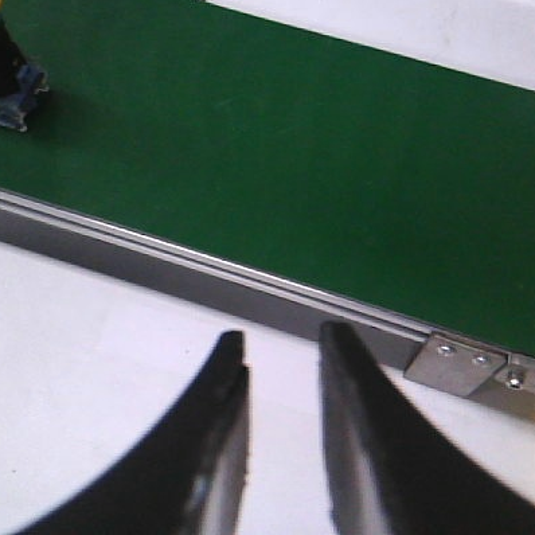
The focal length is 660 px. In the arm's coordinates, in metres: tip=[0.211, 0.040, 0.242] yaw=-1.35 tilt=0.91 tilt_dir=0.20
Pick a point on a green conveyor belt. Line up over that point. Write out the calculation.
Green conveyor belt: pixel (506, 215)
Going straight down, the gripper lands at: (289, 522)
Error right in the image: about 0.104 m
Error up in the image: about 0.124 m
Image right, in the arm's axes = (cos(yaw), sin(yaw)) = (cos(-1.35), sin(-1.35)) = (0.219, -0.976)
Image up, in the arm's axes = (-sin(yaw), cos(yaw)) = (0.976, 0.219)
Move = error right * image right + error up * image up = 0.104 * (0.219, -0.976) + 0.124 * (0.976, 0.219) = (0.144, -0.074) m
New position = tip + move = (0.211, 0.040) + (0.144, -0.074) = (0.355, -0.034) m
Distance to move = sqrt(0.144^2 + (-0.074)^2) = 0.162 m
Lined up already (within 0.02 m)? 0.162 >= 0.02, so no
